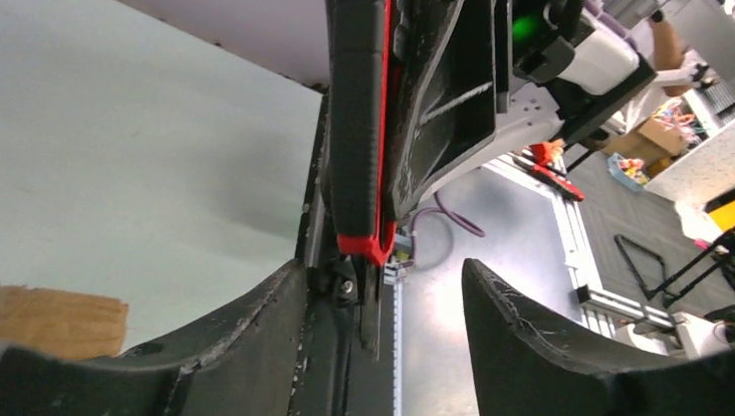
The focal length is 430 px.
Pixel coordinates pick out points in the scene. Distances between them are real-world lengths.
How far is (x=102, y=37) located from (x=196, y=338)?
0.618 metres

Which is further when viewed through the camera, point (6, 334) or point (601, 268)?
point (601, 268)

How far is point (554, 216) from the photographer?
87.9cm

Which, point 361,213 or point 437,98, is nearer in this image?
point 361,213

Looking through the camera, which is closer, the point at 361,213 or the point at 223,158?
the point at 361,213

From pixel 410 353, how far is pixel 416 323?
0.043 m

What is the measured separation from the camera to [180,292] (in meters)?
0.440

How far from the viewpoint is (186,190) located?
505 millimetres

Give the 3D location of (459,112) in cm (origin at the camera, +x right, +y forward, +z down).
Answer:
(4.0, 18.8, -4.2)

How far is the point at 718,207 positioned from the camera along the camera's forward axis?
3476 mm

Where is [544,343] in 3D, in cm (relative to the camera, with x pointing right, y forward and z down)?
(3.2, 7.5, 2.4)

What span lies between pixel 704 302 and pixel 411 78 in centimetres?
357.9

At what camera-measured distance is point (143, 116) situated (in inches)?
20.87

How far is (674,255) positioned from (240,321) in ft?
11.986

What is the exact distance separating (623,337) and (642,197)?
9.925 ft

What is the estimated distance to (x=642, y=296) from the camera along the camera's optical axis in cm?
244.2

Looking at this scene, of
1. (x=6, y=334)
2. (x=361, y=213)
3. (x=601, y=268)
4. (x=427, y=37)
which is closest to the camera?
(x=361, y=213)

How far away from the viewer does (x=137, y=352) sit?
0.076 m

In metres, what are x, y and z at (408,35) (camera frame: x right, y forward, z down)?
(0.015, 0.156, -0.062)

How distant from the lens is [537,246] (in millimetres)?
790

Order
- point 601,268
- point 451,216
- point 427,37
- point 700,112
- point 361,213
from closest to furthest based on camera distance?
1. point 361,213
2. point 427,37
3. point 451,216
4. point 601,268
5. point 700,112

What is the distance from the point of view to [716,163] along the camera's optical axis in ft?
10.354

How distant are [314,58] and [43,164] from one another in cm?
42.5
